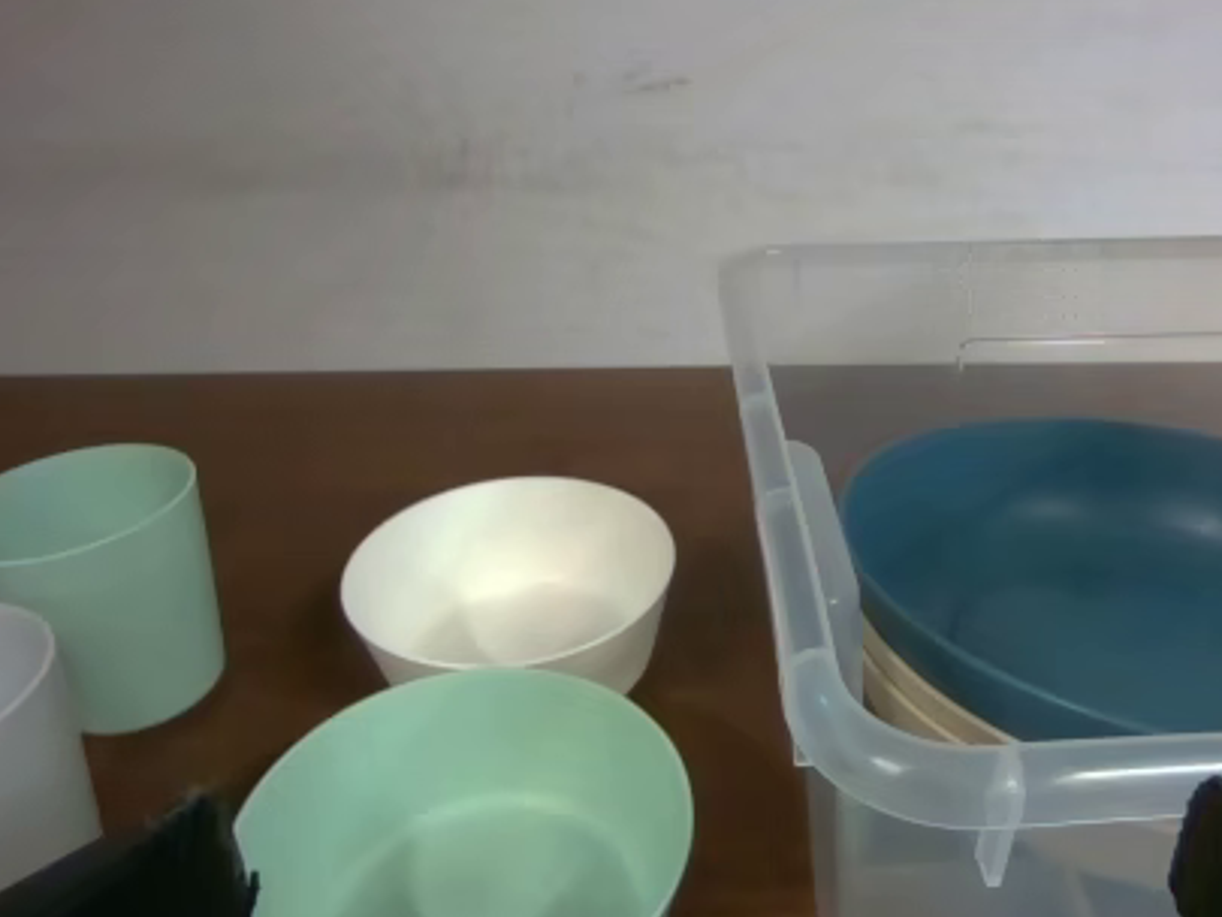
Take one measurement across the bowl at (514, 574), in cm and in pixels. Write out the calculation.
Physical size: about 11.5 cm
Opposite edges: (345, 577), (665, 585)
Size in pixels = sqrt((665 - 345)^2 + (585 - 577)^2) = 320 px
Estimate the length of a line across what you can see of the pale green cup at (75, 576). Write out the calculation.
Physical size: about 9.9 cm
Opposite edges: (55, 457), (101, 730)
Size in pixels = sqrt((101 - 55)^2 + (730 - 457)^2) = 277 px
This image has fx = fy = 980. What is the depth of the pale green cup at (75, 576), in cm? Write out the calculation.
Distance = focal length * physical size / size in pixels = 980 * 9.9 / 277 = 35.0 cm
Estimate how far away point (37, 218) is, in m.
0.595
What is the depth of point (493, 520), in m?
0.399
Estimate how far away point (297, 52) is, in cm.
54.6
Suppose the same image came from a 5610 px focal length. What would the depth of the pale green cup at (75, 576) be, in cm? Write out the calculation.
Distance = focal length * physical size / size in pixels = 5610 * 9.9 / 277 = 200.5 cm
